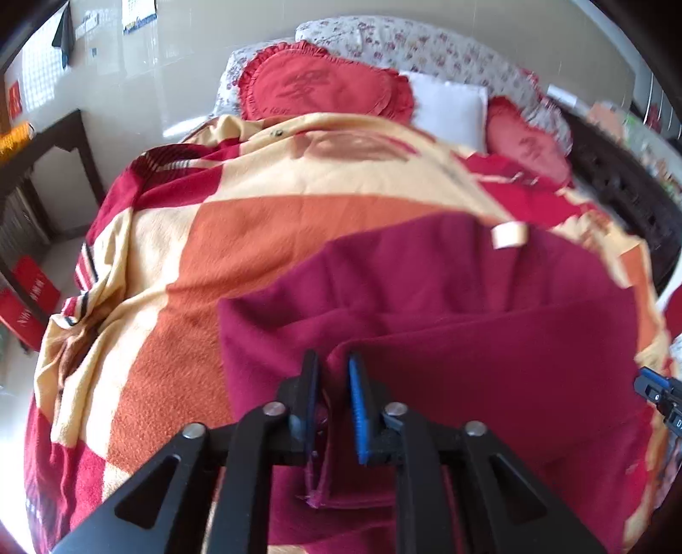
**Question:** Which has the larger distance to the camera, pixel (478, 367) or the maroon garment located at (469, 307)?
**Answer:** maroon garment located at (469, 307)

